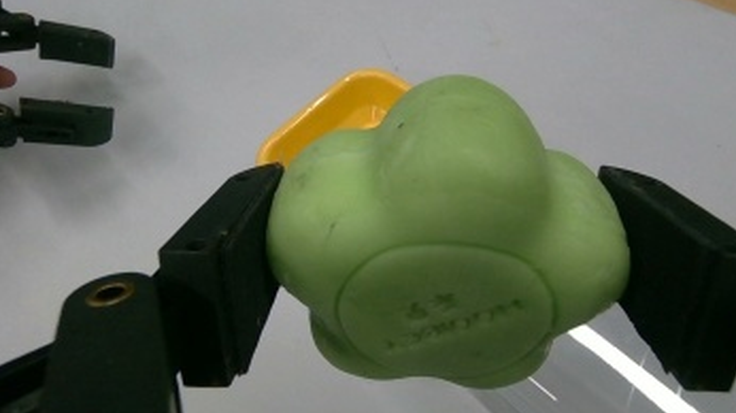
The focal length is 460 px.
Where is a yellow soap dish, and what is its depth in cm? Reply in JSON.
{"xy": [354, 103], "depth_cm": 26.4}
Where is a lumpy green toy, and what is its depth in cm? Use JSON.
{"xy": [447, 250], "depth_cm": 6.7}
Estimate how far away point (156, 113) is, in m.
0.30
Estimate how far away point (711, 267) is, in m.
0.07
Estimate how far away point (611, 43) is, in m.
0.31
